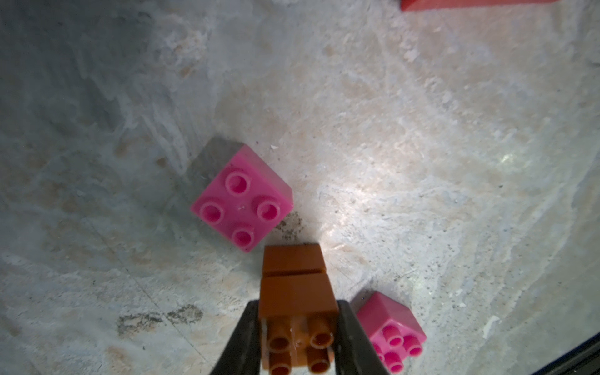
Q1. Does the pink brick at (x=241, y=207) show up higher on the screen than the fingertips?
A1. yes

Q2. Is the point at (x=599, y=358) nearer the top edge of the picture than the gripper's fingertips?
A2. no

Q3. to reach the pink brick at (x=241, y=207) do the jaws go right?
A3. no

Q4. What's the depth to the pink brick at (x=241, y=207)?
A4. 8.8 centimeters

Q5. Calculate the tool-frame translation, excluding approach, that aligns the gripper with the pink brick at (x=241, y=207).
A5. 2.3 centimeters left / 4.2 centimeters up

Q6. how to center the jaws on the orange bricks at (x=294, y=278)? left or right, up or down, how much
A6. 0.1 centimeters left / 1.4 centimeters up

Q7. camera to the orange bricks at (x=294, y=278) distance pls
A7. 9.2 centimeters

